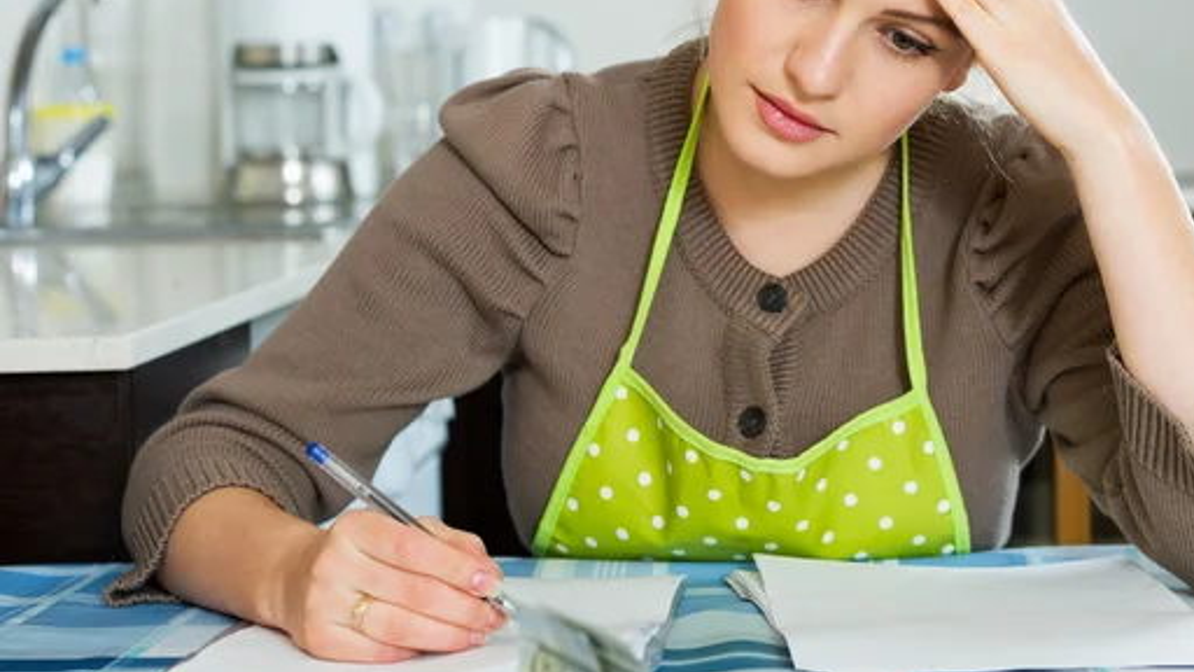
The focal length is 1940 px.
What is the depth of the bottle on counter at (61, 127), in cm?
268.8
